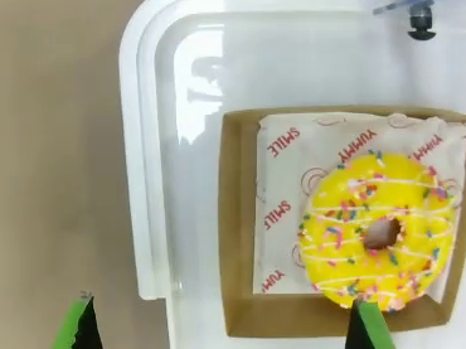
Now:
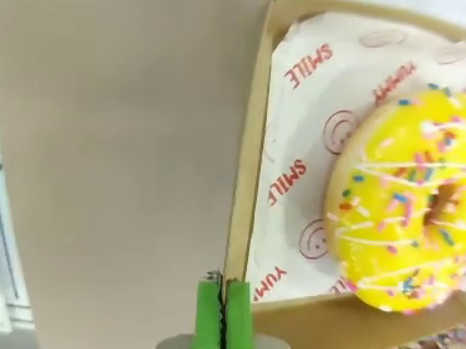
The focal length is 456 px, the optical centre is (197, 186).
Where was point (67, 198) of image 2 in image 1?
out of view
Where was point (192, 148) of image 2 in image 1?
[14, 234]
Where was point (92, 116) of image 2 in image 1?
out of view
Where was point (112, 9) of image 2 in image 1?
out of view
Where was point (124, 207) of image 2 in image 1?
out of view
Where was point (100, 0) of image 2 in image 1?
out of view
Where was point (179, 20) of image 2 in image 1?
out of view
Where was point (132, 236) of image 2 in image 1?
out of view
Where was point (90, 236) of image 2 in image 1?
out of view
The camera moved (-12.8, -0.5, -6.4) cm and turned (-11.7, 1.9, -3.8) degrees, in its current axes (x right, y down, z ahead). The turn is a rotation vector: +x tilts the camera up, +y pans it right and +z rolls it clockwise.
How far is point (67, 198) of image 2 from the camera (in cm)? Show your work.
In image 1: out of view, so can't triangulate
Estimated depth: about 37.6 cm
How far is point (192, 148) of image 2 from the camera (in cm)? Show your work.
In image 1: (14, 234)
Lens distortion: too large to triangulate
Estimated depth: about 34.9 cm
